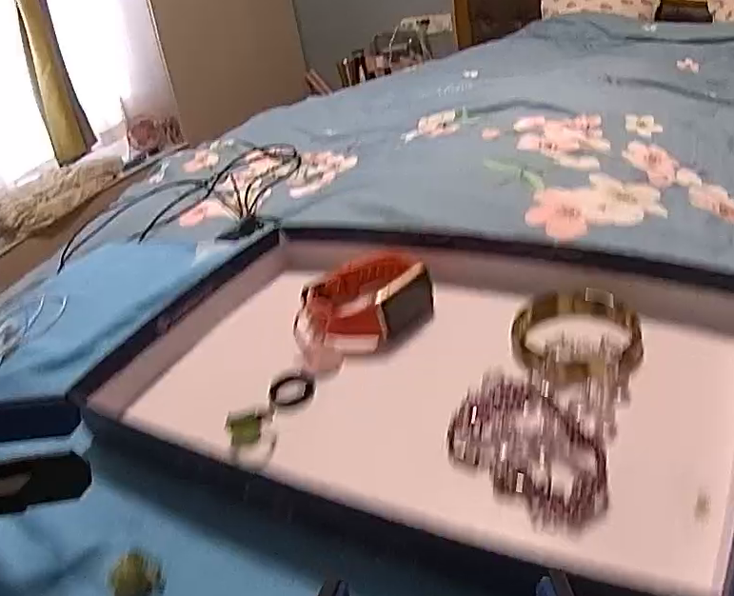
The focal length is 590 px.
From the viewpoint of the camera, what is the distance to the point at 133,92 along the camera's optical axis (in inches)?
99.75

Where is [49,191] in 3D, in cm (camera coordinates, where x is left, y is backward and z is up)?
(124.5, -205.3, 48.8)

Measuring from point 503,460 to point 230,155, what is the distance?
108.7 centimetres

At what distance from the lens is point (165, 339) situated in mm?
323

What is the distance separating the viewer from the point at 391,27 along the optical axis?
2.57 meters

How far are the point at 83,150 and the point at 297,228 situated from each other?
242.3 cm

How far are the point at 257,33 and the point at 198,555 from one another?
9.490ft

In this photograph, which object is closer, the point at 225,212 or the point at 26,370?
the point at 26,370

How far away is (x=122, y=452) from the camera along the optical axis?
26.5cm

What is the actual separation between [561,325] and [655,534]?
0.13 meters

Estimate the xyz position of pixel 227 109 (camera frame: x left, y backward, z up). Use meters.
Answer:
(0.665, -2.634, 0.914)

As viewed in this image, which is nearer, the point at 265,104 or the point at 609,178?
the point at 609,178

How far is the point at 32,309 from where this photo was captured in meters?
0.48

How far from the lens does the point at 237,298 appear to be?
369 mm

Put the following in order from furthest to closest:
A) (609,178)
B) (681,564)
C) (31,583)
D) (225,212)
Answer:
1. (225,212)
2. (609,178)
3. (31,583)
4. (681,564)

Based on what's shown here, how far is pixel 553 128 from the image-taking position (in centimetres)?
75.3

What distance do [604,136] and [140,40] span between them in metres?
2.29

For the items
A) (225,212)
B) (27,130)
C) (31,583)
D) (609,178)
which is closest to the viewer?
(31,583)

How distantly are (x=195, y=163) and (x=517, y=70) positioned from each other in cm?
83.6

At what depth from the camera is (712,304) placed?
25.1 cm

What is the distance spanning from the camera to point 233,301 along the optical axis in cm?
36.6

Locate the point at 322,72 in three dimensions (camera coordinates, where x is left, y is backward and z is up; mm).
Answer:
(257, -2937, 1204)

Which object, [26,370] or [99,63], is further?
[99,63]
